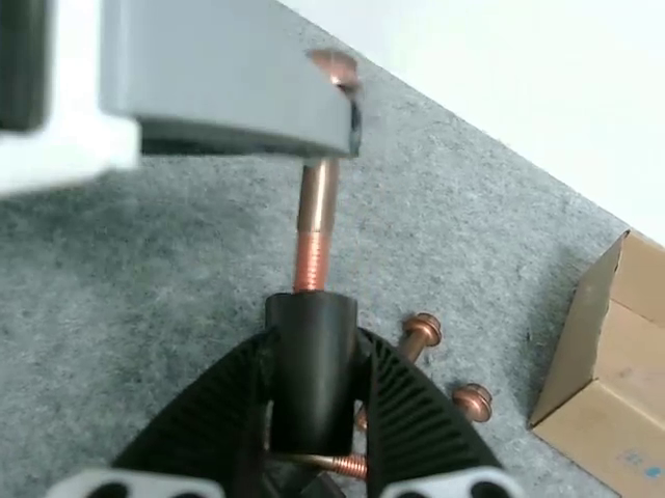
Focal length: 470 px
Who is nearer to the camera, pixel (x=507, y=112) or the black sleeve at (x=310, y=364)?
black sleeve at (x=310, y=364)
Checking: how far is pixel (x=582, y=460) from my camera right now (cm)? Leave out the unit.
22.5
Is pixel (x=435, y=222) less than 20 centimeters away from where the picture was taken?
no
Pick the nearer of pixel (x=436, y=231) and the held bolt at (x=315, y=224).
held bolt at (x=315, y=224)
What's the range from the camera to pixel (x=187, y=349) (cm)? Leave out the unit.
21.5
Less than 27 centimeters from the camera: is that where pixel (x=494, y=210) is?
no
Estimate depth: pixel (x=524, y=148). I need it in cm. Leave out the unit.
45.5
